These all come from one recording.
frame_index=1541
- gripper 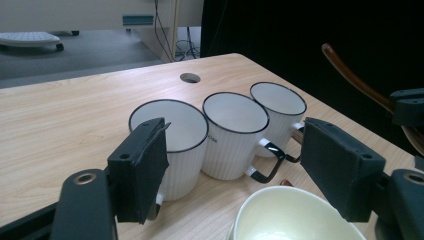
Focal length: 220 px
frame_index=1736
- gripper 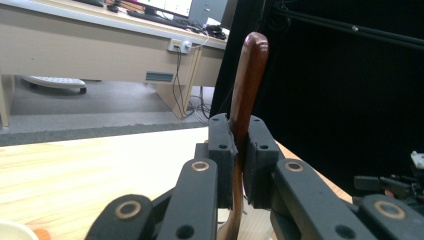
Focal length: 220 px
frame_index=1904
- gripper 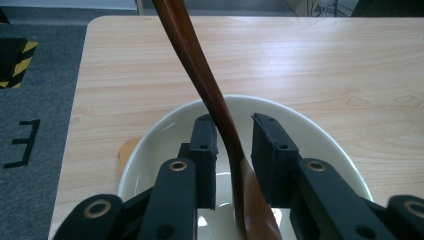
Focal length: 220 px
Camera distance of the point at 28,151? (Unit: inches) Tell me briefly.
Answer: Around 30.6 inches.
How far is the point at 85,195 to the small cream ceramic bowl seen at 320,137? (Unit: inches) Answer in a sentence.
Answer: That's roughly 6.4 inches.
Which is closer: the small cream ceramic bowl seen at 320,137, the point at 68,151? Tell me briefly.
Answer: Looks like the small cream ceramic bowl seen at 320,137.
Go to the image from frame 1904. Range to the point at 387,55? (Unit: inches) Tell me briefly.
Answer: Close to 12.8 inches.
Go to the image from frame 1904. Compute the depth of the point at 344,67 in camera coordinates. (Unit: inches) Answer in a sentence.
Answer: I'd estimate 11.5 inches.
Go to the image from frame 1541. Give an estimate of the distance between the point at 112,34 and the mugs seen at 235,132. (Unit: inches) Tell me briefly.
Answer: Around 89.0 inches.
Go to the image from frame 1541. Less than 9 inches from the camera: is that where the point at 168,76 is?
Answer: no
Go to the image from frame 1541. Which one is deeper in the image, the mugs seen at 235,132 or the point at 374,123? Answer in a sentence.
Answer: It's the point at 374,123.
